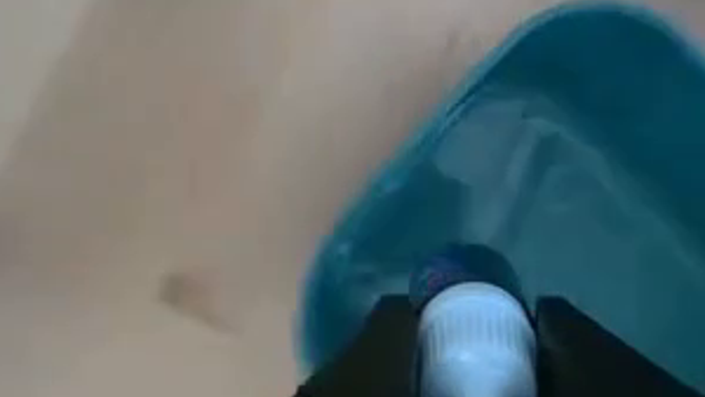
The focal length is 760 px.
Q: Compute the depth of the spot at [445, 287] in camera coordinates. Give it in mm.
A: 105 mm
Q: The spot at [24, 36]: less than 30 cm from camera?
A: yes
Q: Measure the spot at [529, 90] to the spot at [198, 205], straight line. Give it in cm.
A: 9.1 cm
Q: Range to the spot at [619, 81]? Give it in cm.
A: 17.4 cm
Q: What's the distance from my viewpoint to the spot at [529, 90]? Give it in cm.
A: 20.0 cm
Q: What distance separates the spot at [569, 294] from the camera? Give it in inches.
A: 8.4 in
